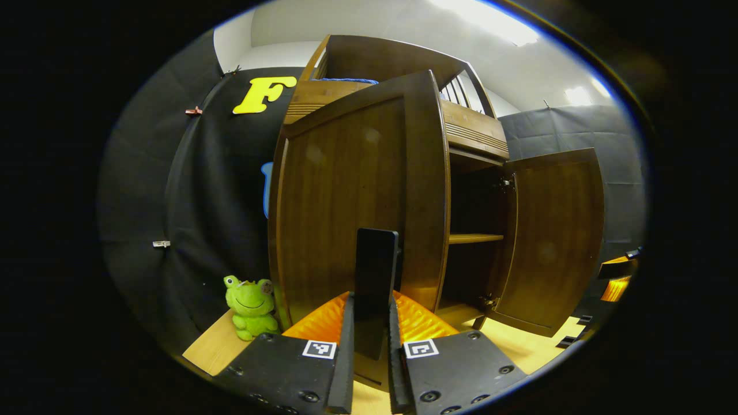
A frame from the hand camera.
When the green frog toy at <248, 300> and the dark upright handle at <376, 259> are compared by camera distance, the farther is the green frog toy.
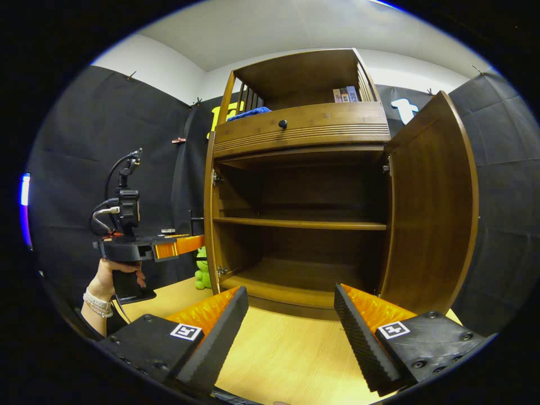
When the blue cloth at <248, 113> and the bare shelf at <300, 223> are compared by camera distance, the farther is the blue cloth.
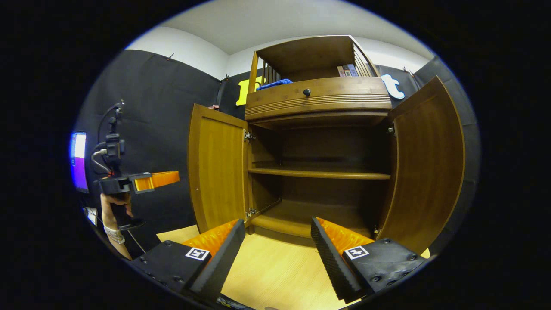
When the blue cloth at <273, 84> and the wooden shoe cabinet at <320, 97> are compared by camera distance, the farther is the blue cloth.
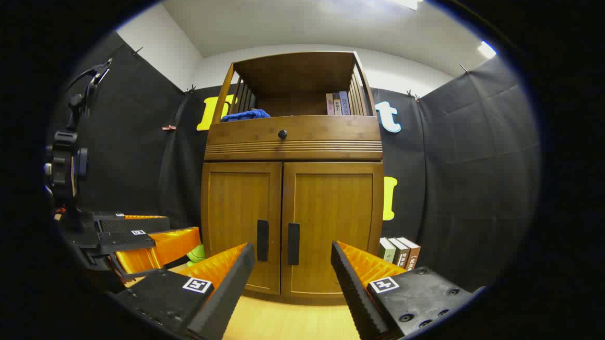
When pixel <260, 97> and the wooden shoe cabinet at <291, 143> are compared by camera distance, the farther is pixel <260, 97>.
